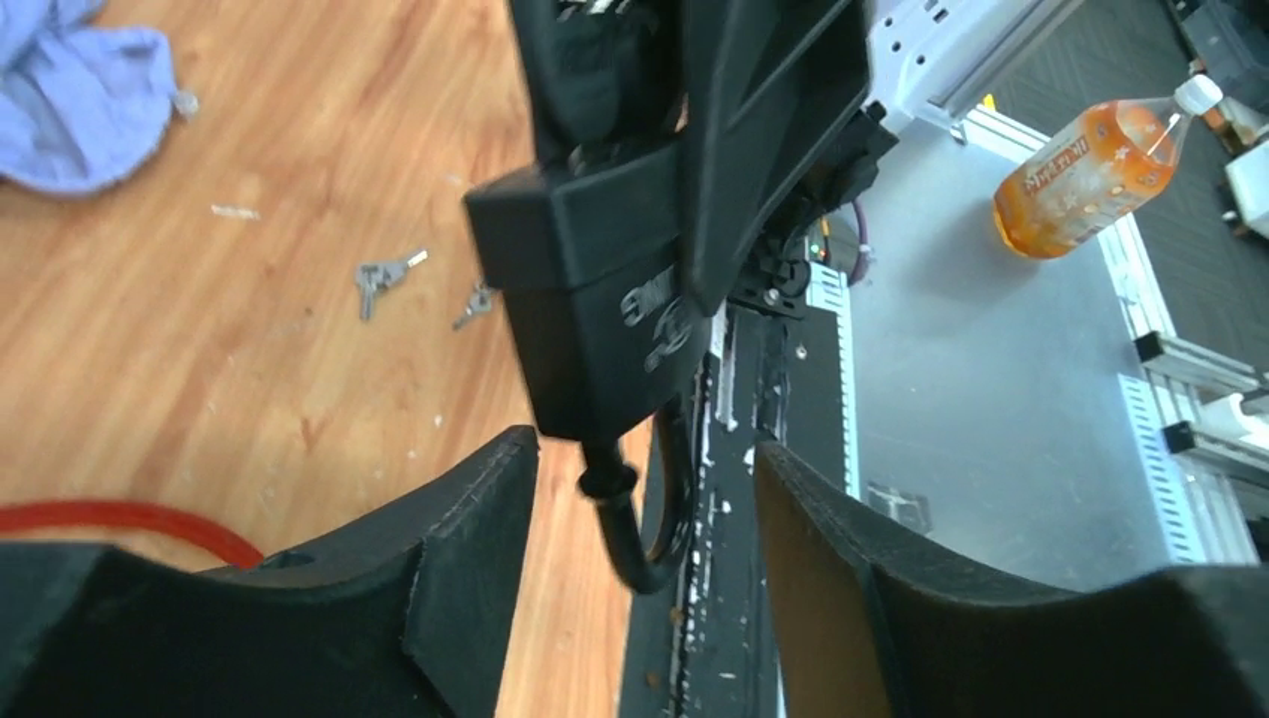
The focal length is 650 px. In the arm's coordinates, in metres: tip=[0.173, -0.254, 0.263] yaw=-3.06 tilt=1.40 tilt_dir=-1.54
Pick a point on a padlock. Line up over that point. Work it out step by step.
Padlock: at (599, 314)
Where the gripper would land: (642, 445)
Error right in the image ≈ -0.023 m
Error up in the image ≈ 0.004 m
Image right, in the arm's axes = (cos(yaw), sin(yaw)) = (cos(-3.06), sin(-3.06)) = (-0.997, -0.082)
Image up, in the arm's axes = (-sin(yaw), cos(yaw)) = (0.082, -0.997)
Move = error right × image right + error up × image up = -0.023 × (-0.997, -0.082) + 0.004 × (0.082, -0.997) = (0.023, -0.002) m
Target = tip + move = (0.173, -0.254) + (0.023, -0.002) = (0.196, -0.256) m
Length of the move = √(0.023² + (-0.002)²) = 0.023 m
Already lined up (within 0.02 m)? 0.023 ≥ 0.02, so no
